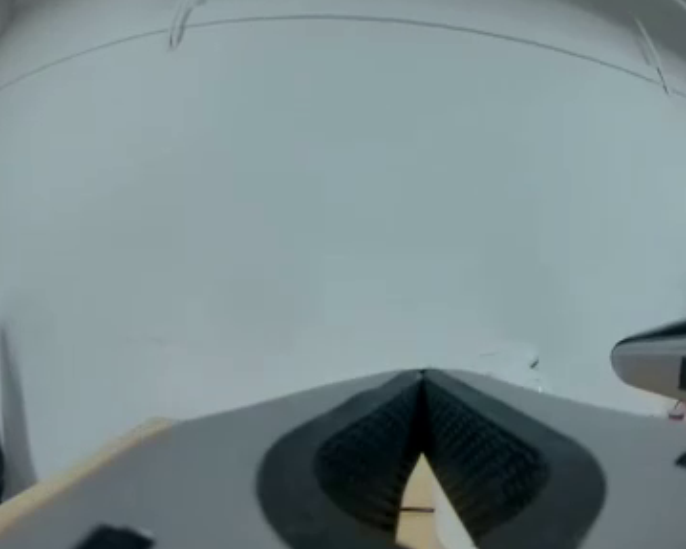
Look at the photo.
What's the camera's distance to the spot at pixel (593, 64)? 787mm
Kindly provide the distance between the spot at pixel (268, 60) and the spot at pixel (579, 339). 1386mm
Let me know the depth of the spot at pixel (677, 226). 729mm
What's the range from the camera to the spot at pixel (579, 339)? 729mm
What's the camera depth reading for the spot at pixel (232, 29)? 834mm
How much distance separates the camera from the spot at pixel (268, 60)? 819mm
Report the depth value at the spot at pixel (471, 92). 791mm
